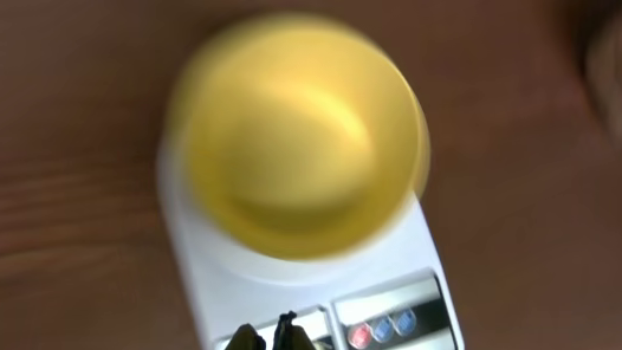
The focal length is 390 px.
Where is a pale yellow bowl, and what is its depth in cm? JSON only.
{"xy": [298, 124], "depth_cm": 22.5}
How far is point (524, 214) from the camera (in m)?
0.271
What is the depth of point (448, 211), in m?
0.268
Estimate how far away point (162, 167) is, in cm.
26.1
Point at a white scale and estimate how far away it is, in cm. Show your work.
Position in the image: (369, 300)
Endpoints: (176, 254), (454, 315)
Apparent size = sqrt((454 - 176)^2 + (315 - 254)^2) = 285 px
True size ≈ 17.6 cm
Distance from the camera = focal length * true size / apparent size = 390 * 17.6 / 285 = 24.1 cm
